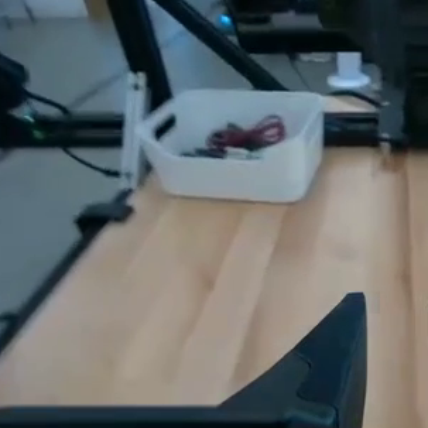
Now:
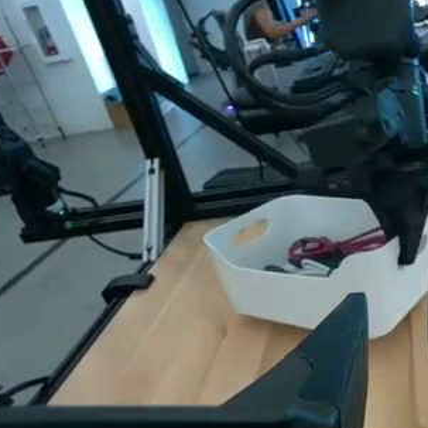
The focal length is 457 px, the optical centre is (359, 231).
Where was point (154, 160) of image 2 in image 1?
[139, 74]
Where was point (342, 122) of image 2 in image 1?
moved
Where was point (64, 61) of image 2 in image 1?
out of view
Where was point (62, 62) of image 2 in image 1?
out of view
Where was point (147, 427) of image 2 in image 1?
on the gripper
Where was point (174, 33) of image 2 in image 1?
out of view
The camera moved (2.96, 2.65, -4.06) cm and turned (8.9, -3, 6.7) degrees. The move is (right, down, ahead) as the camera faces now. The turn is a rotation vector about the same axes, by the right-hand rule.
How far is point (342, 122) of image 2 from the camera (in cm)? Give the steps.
In image 1: it moved, so can't triangulate
Depth ≈ 30.5 cm
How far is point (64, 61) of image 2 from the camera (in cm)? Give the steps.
In image 1: out of view, so can't triangulate
Depth ≈ 450.0 cm
